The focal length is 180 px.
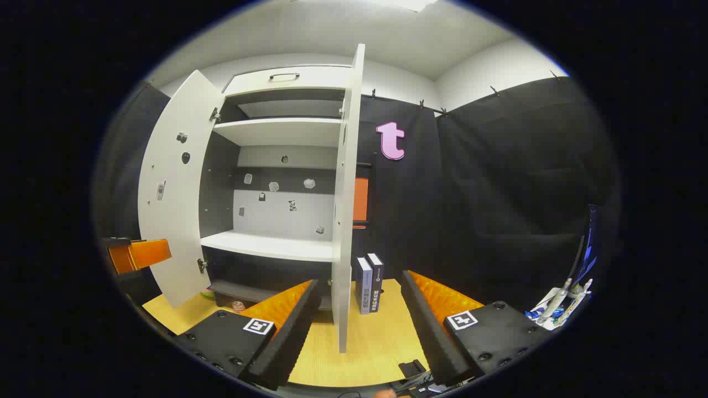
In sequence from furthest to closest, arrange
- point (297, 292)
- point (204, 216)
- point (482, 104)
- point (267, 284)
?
point (482, 104), point (267, 284), point (204, 216), point (297, 292)

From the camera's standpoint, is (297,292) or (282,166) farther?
(282,166)

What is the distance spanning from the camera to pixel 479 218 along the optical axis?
2.582 feet

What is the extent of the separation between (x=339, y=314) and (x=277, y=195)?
22.72 inches

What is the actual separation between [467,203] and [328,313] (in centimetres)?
95.3

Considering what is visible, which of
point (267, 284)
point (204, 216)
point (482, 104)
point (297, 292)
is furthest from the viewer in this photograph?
point (482, 104)

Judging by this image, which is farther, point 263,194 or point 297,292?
point 263,194

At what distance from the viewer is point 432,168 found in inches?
39.14

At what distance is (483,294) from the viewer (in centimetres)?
65.9

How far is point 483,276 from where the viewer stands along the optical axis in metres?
0.695

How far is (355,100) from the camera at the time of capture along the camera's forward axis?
9.01 inches

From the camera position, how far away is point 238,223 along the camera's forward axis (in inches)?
24.84

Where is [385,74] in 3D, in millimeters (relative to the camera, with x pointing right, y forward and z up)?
(263, 1130, 1281)

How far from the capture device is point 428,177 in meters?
0.989

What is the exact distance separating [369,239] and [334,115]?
71.6 cm

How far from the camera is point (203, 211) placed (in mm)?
433

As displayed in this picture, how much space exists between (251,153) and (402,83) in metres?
1.380

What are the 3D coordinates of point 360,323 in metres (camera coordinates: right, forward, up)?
(0.022, 0.529, -0.522)

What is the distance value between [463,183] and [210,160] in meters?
1.226

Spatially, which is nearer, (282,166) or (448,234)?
(282,166)

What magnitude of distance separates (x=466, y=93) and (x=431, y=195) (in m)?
1.158

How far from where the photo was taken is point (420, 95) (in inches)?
46.48

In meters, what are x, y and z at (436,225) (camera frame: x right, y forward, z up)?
(0.494, 0.987, -0.157)
